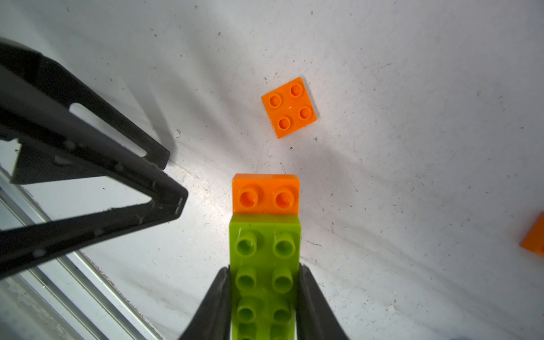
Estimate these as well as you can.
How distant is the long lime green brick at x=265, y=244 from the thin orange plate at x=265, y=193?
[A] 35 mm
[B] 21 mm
[B] 21 mm

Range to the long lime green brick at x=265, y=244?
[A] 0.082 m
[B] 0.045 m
[A] 0.082 m

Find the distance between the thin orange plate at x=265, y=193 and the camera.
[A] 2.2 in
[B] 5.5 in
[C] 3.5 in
[C] 3.5 in

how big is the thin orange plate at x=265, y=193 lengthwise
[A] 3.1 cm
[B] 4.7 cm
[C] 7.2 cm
[A] 3.1 cm

